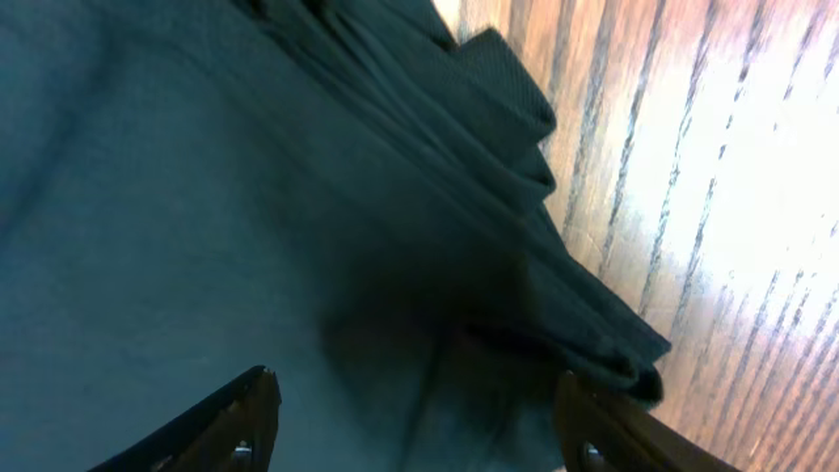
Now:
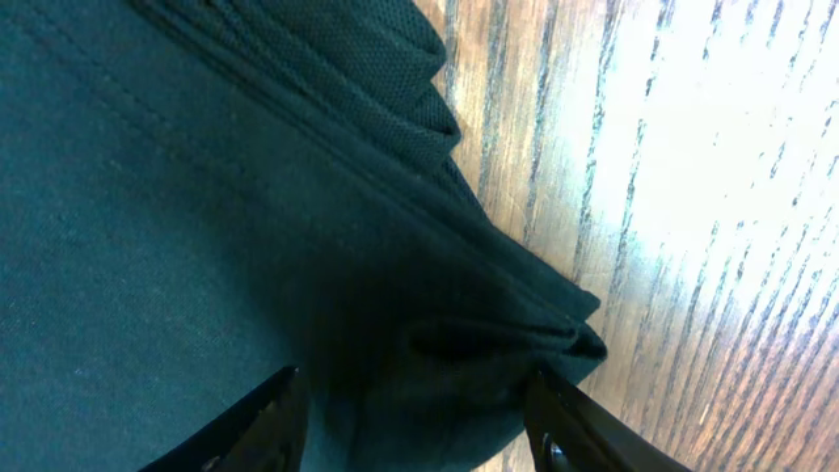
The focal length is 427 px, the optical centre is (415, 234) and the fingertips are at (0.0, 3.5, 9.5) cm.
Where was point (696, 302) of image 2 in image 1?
[753, 342]
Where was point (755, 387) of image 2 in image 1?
[807, 426]
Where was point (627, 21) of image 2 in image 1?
[705, 97]
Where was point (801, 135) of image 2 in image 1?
out of view
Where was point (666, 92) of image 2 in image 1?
[737, 156]
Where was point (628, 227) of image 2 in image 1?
[694, 270]
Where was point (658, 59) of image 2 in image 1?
[733, 129]
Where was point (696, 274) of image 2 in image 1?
[755, 317]
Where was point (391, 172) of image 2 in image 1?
[495, 213]
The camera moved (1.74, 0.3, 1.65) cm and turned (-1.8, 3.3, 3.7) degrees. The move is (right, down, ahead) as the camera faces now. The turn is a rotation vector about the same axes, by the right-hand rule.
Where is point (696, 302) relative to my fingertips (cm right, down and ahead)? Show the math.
Match in image 1: (753, 342)
Lens distortion: small
Corrected for the turn = (753, 342) rotated by (1.8, -3.3, -3.7) degrees = (718, 303)
Shift in x = 718 - 696 = 22 px
Pixels from centre = 718 - 415 = 303 px
Depth = (focal length * move right - pixels from centre * move ahead) / shift = (427 * 1.74 - 303 * 1.65) / 22 = (742.98 - 499.95) / 22 = 243.03 / 22 = 11.0 cm
Right of the camera = (x - centre x) * depth / focal length = (696 - 415) * 11.0 / 427 = 7.2 cm
Down from the camera = (y - centre y) * depth / focal length = (302 - 234) * 11.0 / 427 = 1.8 cm
Offset = (right, down, depth) - fingertips = (7.2, 1.8, 11.0) - (0.0, 3.5, 9.5) = (7.2, -1.7, 1.5) cm
Between the fingers? no
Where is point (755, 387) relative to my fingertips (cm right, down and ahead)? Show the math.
Match in image 1: (807, 426)
Lens distortion: small
Corrected for the turn = (807, 426) rotated by (1.8, -3.3, -3.7) degrees = (770, 378)
Shift in x = 770 - 755 = 15 px
Pixels from centre = 770 - 415 = 355 px
Depth = (focal length * move right - pixels from centre * move ahead) / shift = (427 * 1.74 - 355 * 1.65) / 15 = (742.98 - 585.75) / 15 = 157.23 / 15 = 10.5 cm
Right of the camera = (x - centre x) * depth / focal length = (755 - 415) * 10.5 / 427 = 8.4 cm
Down from the camera = (y - centre y) * depth / focal length = (387 - 234) * 10.5 / 427 = 3.8 cm
Offset = (right, down, depth) - fingertips = (8.4, 3.8, 10.5) - (0.0, 3.5, 9.5) = (8.4, 0.3, 1.0) cm
Between the fingers? no
